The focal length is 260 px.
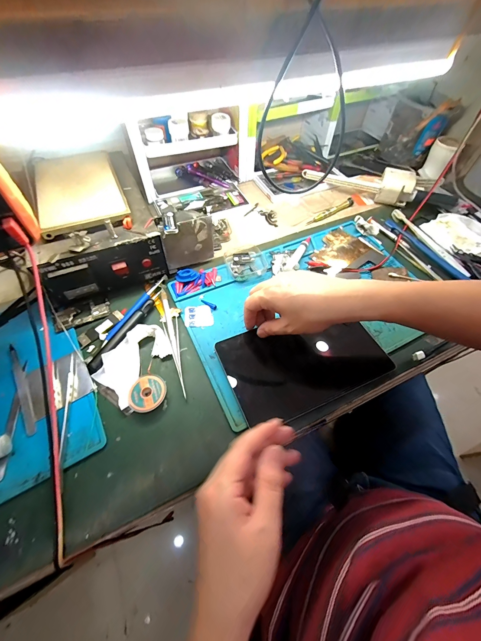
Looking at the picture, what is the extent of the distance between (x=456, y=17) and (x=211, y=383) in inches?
20.52

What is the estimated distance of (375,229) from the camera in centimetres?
48.1

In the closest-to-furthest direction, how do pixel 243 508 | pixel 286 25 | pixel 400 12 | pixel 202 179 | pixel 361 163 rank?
pixel 243 508
pixel 286 25
pixel 400 12
pixel 202 179
pixel 361 163

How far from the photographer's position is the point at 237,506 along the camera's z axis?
7.99 inches

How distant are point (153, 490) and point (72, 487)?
0.082 meters

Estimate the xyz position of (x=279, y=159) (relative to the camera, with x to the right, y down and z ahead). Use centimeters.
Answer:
(8.5, -34.9, 57.3)

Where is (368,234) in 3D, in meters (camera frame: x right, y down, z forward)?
(0.235, -0.159, 0.488)

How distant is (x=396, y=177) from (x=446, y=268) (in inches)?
8.33

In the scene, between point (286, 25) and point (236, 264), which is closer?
point (286, 25)

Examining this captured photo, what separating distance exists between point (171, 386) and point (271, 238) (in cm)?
31.6

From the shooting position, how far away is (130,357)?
345mm

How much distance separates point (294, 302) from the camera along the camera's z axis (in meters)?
0.279

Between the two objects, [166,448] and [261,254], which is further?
[261,254]

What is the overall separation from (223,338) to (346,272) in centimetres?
23.4

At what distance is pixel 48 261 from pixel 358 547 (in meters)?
0.500

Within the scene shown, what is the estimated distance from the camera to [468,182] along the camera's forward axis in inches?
22.63

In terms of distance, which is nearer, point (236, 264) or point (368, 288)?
point (368, 288)

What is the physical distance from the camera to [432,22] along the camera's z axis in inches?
11.87

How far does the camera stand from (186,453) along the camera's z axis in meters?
0.293

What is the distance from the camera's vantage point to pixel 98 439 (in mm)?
291

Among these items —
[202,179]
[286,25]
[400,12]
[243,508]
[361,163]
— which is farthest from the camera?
[361,163]

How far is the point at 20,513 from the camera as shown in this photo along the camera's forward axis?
255 millimetres

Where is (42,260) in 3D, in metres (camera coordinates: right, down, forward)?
(-0.240, -0.073, 0.320)
